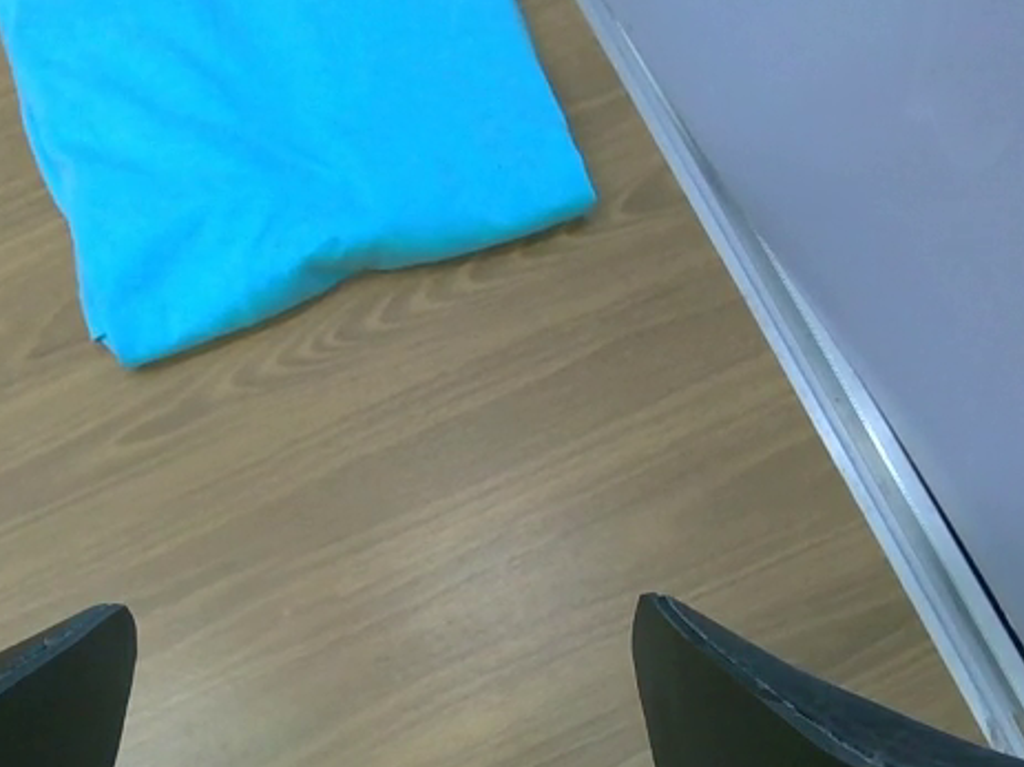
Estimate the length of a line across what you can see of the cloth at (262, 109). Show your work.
Real span ≈ 23.3 cm
Edges: (44, 180), (522, 27)
Span in the image = √((522 − 44)² + (180 − 27)²) = 502 px
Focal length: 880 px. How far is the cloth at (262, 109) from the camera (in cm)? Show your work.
Depth = focal length × real span ÷ span in the image = 880 × 23.3 ÷ 502 = 40.8 cm
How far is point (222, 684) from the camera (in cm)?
36.6
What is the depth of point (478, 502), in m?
0.377
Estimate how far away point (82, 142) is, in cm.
39.3
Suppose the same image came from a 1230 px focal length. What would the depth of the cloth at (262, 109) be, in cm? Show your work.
Depth = focal length × real span ÷ span in the image = 1230 × 23.3 ÷ 502 = 57.1 cm
